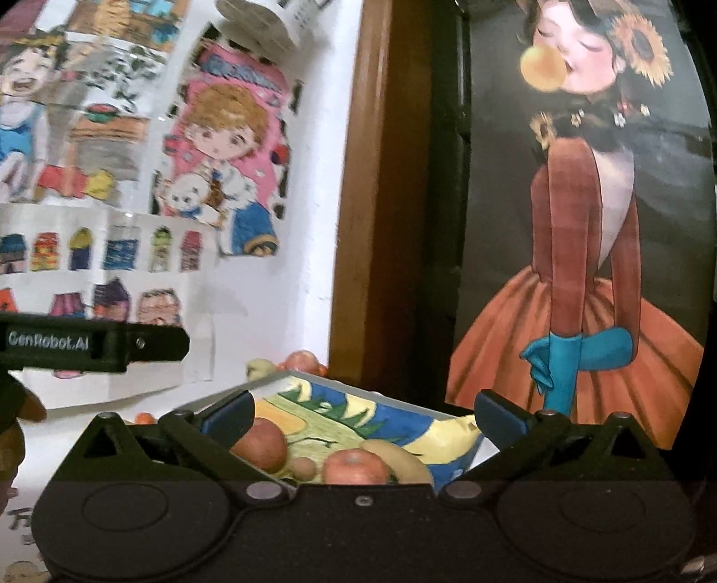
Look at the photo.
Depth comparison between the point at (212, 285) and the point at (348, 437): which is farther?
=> point at (212, 285)
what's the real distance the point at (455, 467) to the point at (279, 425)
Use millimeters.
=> 252
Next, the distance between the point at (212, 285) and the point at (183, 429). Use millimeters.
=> 485
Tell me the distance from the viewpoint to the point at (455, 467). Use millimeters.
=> 360
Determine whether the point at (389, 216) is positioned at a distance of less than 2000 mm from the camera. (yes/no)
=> Yes
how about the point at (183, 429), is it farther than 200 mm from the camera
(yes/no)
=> No
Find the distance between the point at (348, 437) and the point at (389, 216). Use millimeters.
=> 411
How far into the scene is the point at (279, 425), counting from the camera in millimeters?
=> 456
